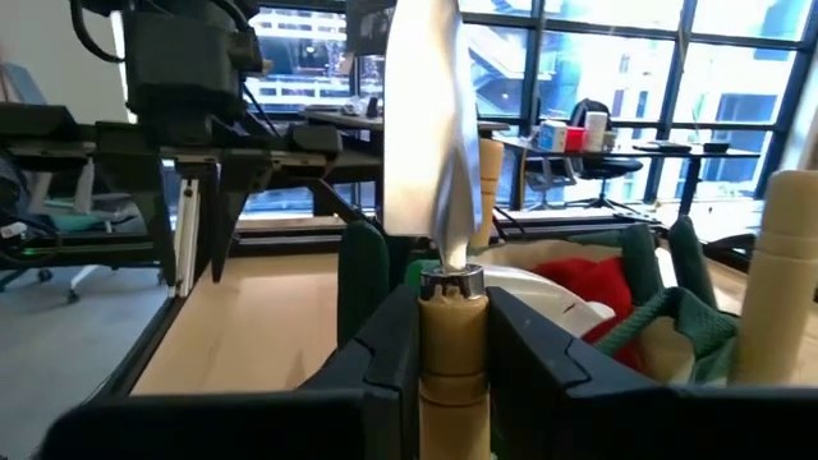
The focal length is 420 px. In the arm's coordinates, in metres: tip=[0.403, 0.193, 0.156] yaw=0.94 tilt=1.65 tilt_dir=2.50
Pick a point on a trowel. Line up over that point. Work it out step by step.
Trowel: pixel (435, 141)
Where the gripper would land: (457, 300)
Gap right in the picture ≈ -0.005 m
Gap up in the picture ≈ 0.002 m
Picture right, in the arm's axes = (cos(yaw), sin(yaw)) = (cos(0.94), sin(0.94)) = (0.590, 0.808)
Picture up, in the arm's axes = (-sin(yaw), cos(yaw)) = (-0.808, 0.590)
Move = gap right × picture right + gap up × picture up = -0.005 × (0.590, 0.808) + 0.002 × (-0.808, 0.590) = (-0.005, -0.003) m
Goal = tip + move = (0.403, 0.193) + (-0.005, -0.003) = (0.398, 0.190) m
Distance to move = √((-0.005)² + (-0.003)²) = 0.006 m
Lined up to begin with (within 0.02 m)? 0.006 < 0.02, so yes
